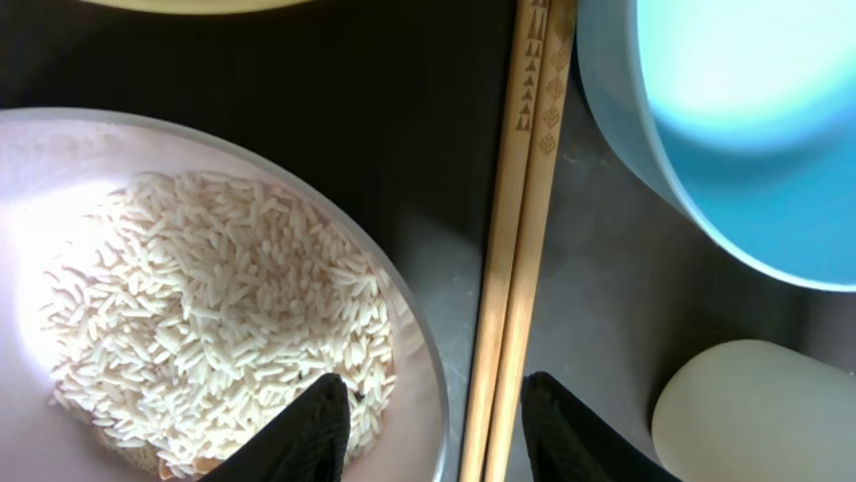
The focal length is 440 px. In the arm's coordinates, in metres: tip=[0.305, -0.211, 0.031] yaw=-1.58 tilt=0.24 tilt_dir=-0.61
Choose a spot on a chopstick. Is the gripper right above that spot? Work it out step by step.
Chopstick: pixel (527, 46)
Going straight down, the gripper lands at: (417, 351)
Error right in the image ~ 0.029 m
Error up in the image ~ 0.077 m
Image right, in the arm's axes = (cos(yaw), sin(yaw)) = (cos(-1.58), sin(-1.58)) = (-0.009, -1.000)
Image up, in the arm's axes = (-sin(yaw), cos(yaw)) = (1.000, -0.009)
Move = error right * image right + error up * image up = 0.029 * (-0.009, -1.000) + 0.077 * (1.000, -0.009) = (0.077, -0.030) m
Target = tip + move = (0.305, -0.211) + (0.077, -0.030) = (0.382, -0.241) m
Length of the move = sqrt(0.077**2 + (-0.030)**2) = 0.083 m
Lined up (within 0.02 m)? 0.083 >= 0.02, so no
